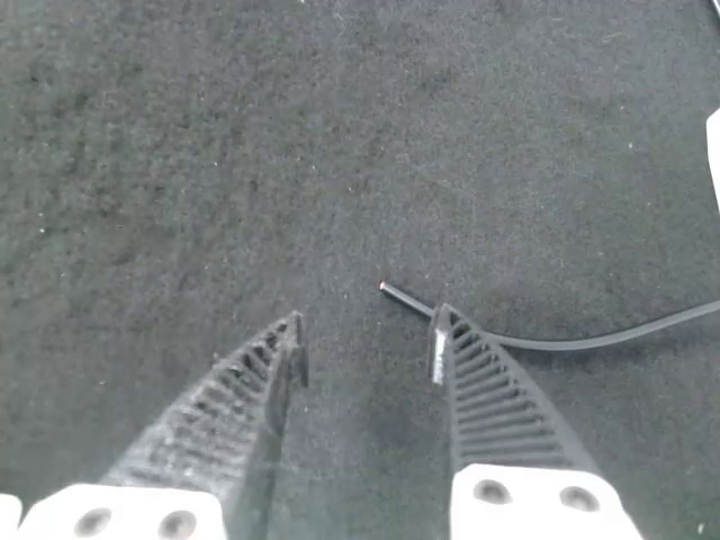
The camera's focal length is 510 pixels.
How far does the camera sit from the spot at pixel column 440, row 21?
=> Roughly 182 millimetres from the viewpoint.
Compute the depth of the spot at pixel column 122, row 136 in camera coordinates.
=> I'd say 171 millimetres.
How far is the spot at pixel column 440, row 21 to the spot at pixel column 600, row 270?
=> Around 102 millimetres.
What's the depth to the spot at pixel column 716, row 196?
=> 169 millimetres or so.
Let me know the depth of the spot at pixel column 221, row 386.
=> 101 millimetres, roughly.
